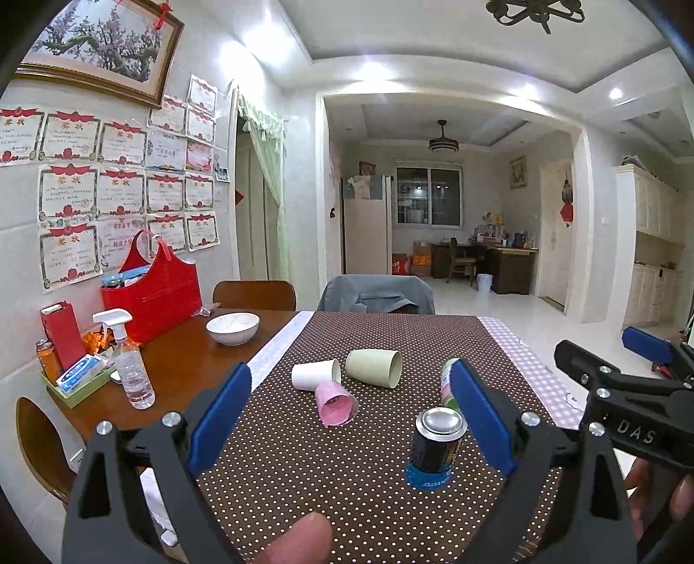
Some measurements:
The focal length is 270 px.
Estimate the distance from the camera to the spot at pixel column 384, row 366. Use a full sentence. The photo places the spot at pixel column 384, row 366 at a depth of 0.50 meters.
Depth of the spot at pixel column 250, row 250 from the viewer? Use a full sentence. The spot at pixel column 250, row 250 lies at roughly 2.49 meters from the camera.
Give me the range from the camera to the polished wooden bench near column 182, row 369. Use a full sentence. The range from the camera to the polished wooden bench near column 182, row 369 is 0.58 meters.
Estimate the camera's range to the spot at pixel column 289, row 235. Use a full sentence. The camera is separated from the spot at pixel column 289, row 235 by 2.56 meters.
